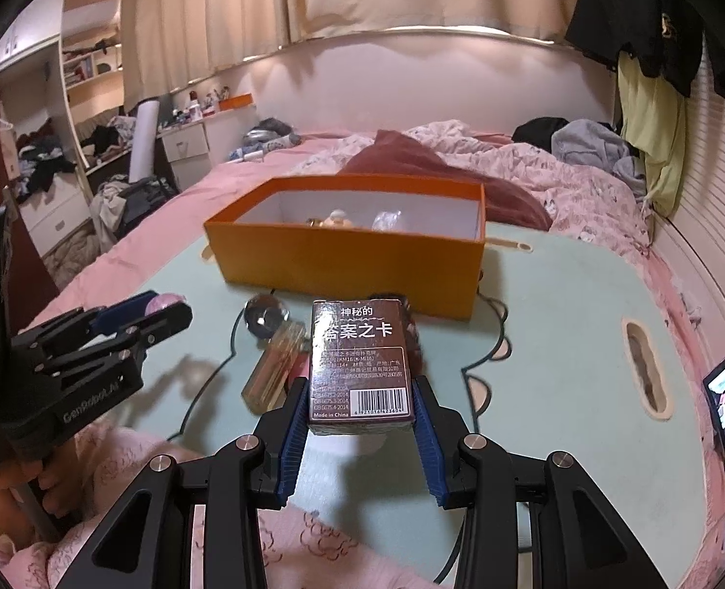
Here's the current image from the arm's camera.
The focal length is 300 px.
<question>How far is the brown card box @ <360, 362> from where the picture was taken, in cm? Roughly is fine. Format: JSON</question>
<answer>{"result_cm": 11}</answer>
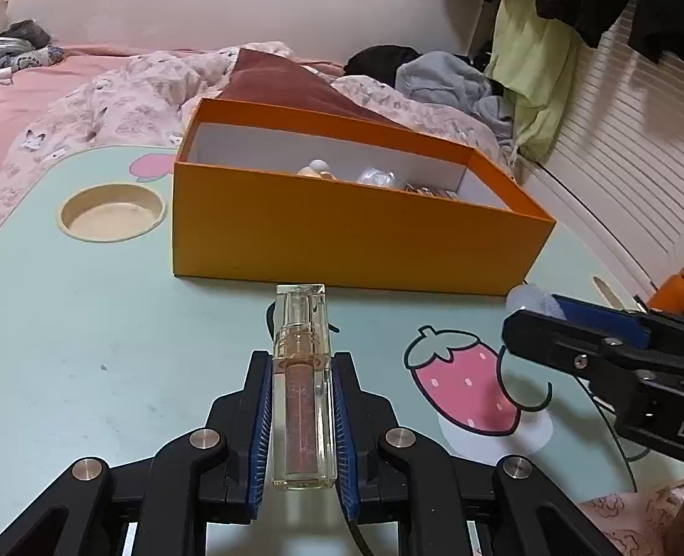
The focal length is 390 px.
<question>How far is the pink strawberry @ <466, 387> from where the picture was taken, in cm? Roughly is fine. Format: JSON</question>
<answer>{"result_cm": 19}</answer>
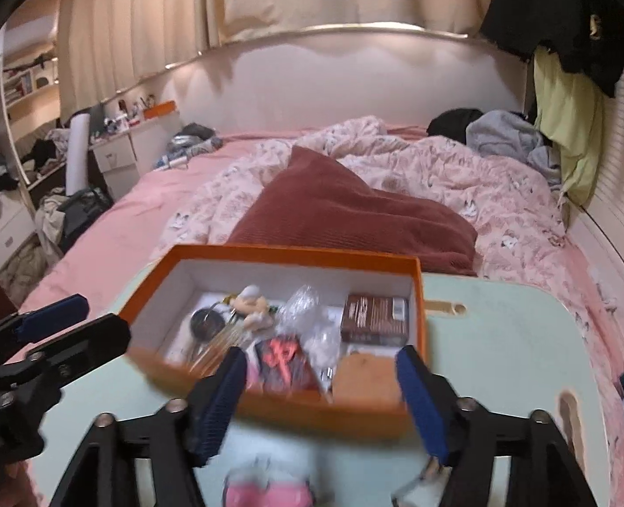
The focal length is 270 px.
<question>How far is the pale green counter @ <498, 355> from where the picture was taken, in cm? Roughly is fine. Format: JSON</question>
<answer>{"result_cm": 19}</answer>
